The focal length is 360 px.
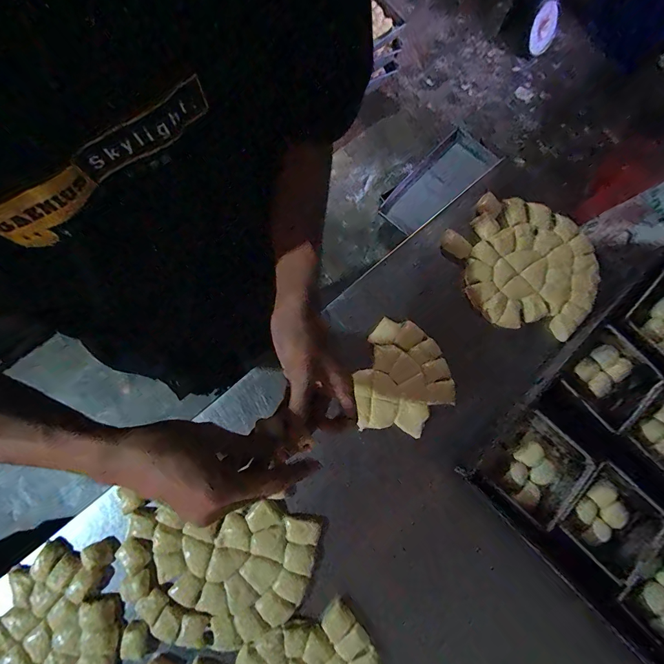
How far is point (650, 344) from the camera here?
19.58 inches

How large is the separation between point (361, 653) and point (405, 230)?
1260mm

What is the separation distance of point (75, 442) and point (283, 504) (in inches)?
11.24

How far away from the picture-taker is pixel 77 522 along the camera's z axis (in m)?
0.485

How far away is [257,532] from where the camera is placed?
0.481 metres

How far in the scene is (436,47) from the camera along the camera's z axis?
5.209ft

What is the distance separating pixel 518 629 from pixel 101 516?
579 millimetres

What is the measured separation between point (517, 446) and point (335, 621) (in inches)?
13.04

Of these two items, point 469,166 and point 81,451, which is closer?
point 81,451

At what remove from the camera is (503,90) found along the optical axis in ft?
5.129

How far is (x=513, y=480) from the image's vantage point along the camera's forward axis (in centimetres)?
49.4

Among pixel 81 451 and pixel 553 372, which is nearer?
pixel 81 451

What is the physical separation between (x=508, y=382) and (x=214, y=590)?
1.587 ft

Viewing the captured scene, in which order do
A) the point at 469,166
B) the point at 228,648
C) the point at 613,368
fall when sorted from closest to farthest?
the point at 228,648 < the point at 613,368 < the point at 469,166

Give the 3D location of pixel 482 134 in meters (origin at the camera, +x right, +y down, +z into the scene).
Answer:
(0.638, -0.837, 1.522)

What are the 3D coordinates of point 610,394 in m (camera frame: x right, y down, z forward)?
(0.384, 0.087, 0.496)

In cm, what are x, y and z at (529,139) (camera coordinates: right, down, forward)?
(87.7, -85.4, 159.9)

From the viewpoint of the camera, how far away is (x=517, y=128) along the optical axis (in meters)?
1.576

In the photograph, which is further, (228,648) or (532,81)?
(532,81)

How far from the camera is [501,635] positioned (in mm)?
480

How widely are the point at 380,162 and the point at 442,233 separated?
110.9 cm

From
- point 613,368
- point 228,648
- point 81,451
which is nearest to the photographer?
point 81,451

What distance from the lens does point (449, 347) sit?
21.86 inches
